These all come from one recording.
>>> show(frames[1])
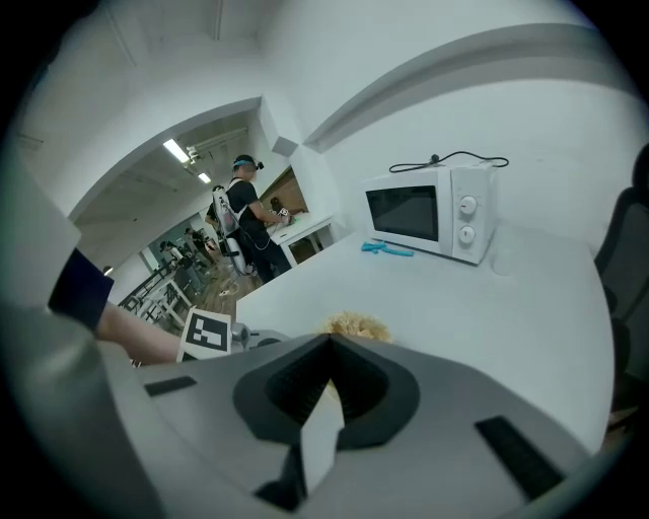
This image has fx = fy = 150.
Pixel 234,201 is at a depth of one thousand one hundred ninety-three millimetres.
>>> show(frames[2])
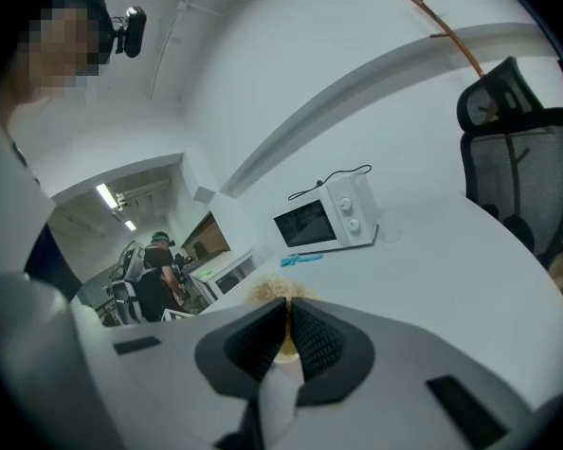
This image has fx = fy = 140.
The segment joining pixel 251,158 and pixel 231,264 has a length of nine hundred thirty-eight millimetres.
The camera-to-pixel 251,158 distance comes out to one thousand one hundred ten millimetres.
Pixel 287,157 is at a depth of one thousand twelve millimetres.
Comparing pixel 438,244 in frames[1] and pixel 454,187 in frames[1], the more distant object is pixel 438,244 in frames[1].
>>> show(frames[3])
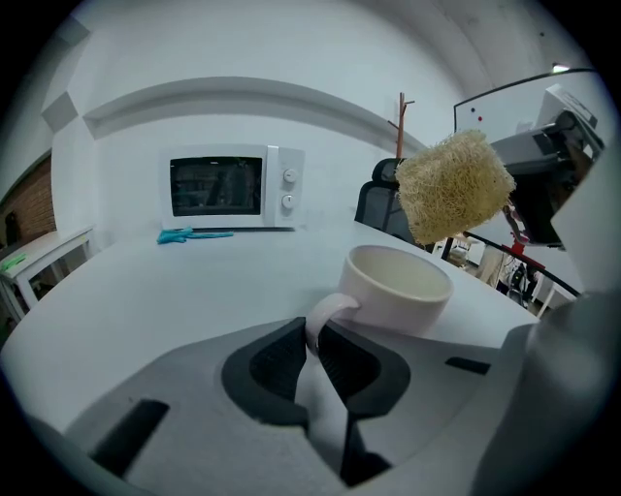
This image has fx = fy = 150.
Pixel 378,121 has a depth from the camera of seven hundred forty-seven millimetres.
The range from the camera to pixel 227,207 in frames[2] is one thousand five hundred seventy-six millimetres.
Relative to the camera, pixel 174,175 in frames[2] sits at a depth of two thousand six hundred sixty-two millimetres.
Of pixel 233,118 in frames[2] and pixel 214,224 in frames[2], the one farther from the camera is pixel 214,224 in frames[2].
